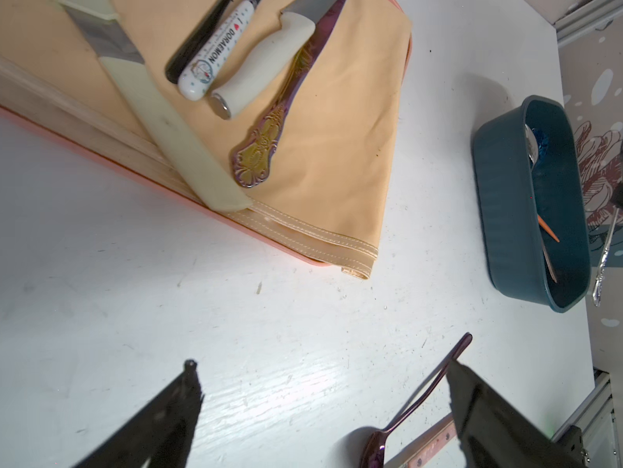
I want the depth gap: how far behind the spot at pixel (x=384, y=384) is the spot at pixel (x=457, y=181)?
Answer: About 0.074 meters further away.
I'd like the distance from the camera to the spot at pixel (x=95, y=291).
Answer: Somewhere near 0.149 meters.
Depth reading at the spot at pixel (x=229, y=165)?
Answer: About 0.180 meters.
